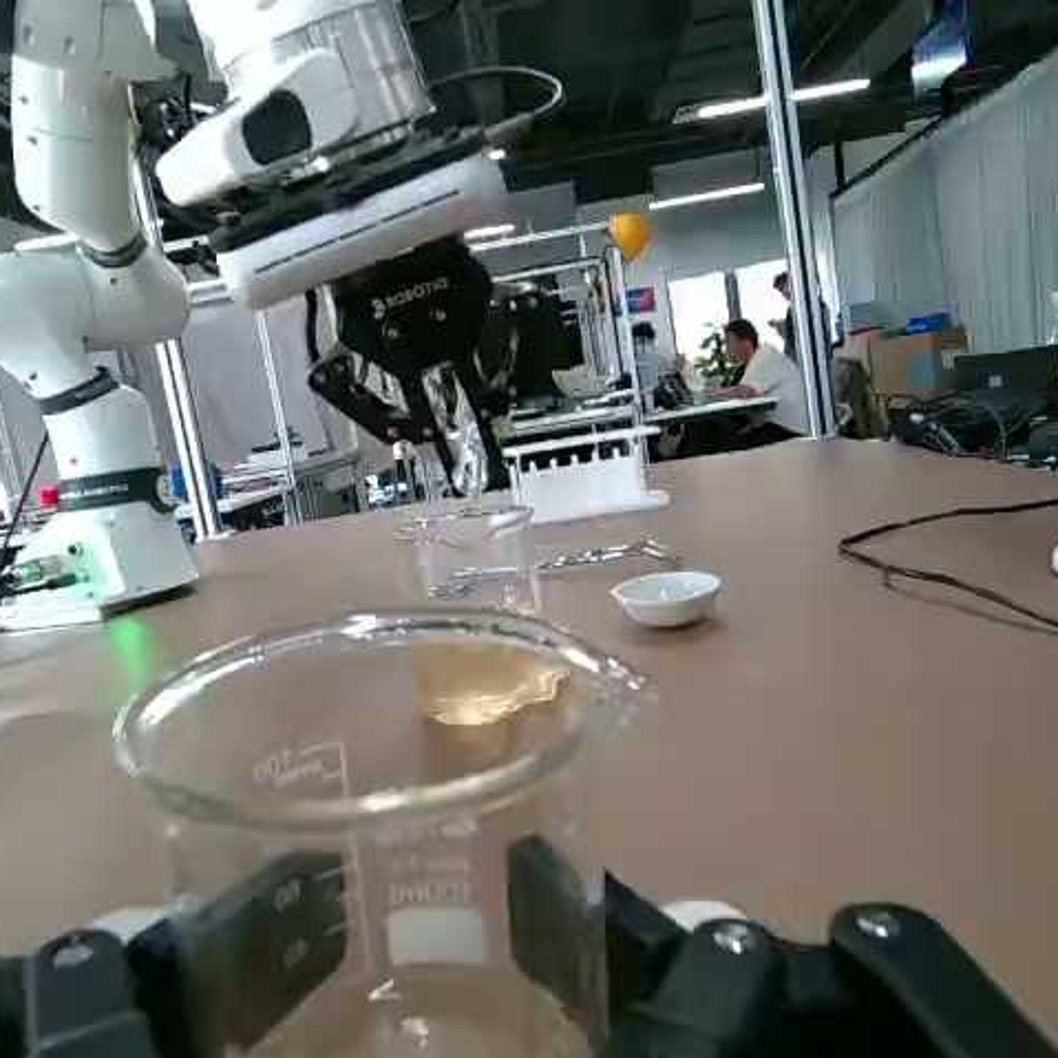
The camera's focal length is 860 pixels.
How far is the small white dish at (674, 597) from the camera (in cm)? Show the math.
Real size ≈ 5.8 cm
Opposite edges: (619, 600), (714, 600)
Size in the image = 714 - 619 = 95 px
Depth = focal length × real size / size in the image = 860 × 5.8 / 95 = 52.5 cm
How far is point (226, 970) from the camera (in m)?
0.099
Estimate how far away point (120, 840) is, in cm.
36.7
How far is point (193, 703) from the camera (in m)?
0.117
